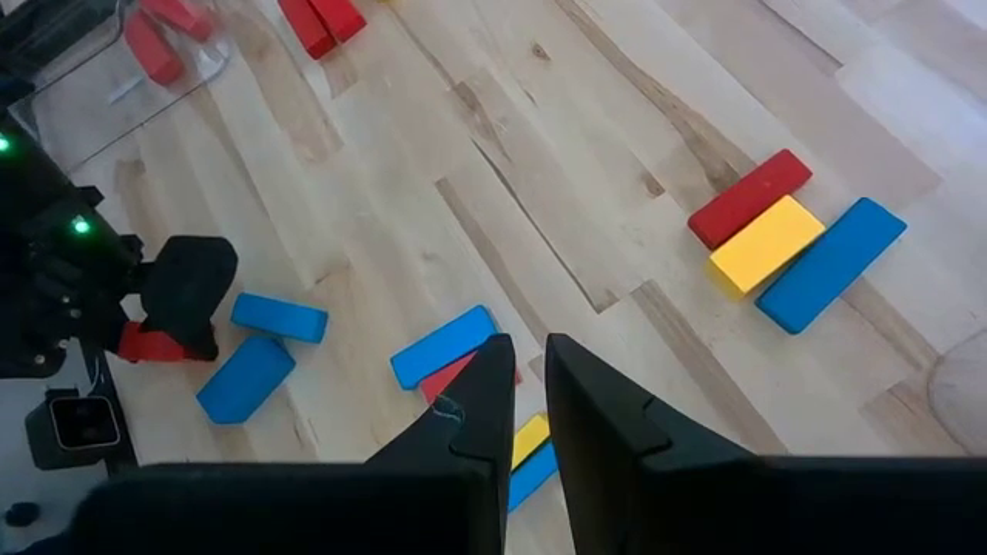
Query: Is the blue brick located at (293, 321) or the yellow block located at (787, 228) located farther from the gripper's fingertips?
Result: The blue brick.
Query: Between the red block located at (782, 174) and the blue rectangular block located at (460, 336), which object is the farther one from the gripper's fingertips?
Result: The red block.
